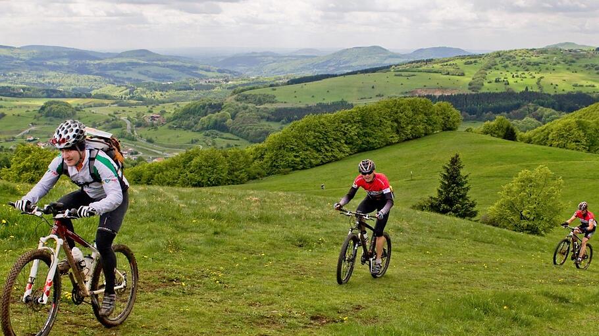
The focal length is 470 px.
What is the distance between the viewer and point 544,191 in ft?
171

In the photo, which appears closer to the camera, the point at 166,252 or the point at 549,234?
the point at 166,252

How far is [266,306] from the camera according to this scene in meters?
11.0

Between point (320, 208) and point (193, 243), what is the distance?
46.9 feet

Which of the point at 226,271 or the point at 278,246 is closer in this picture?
the point at 226,271

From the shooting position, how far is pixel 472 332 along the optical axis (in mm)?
10383

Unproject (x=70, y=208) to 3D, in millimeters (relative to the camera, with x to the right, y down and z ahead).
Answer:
(-4105, 732, 8422)

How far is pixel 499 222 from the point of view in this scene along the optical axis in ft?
176

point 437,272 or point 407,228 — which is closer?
point 437,272

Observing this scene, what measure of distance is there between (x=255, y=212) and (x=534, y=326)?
597 inches

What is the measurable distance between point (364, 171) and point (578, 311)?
7152 millimetres

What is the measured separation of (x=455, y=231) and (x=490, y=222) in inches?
1116

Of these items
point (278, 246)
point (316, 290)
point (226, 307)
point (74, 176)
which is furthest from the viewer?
point (278, 246)

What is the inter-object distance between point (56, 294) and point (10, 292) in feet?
2.99

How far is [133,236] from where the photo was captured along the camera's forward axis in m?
16.9

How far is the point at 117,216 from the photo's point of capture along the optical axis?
8.46m

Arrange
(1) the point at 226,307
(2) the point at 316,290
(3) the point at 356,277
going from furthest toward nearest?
(3) the point at 356,277 → (2) the point at 316,290 → (1) the point at 226,307

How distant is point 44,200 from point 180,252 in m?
8.01

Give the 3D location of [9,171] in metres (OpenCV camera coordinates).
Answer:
(-47.19, 0.54, 76.38)

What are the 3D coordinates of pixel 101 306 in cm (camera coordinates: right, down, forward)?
(-365, 256, 864)

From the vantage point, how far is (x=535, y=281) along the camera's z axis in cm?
1800

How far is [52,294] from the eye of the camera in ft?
25.8

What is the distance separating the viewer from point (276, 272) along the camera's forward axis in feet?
48.9
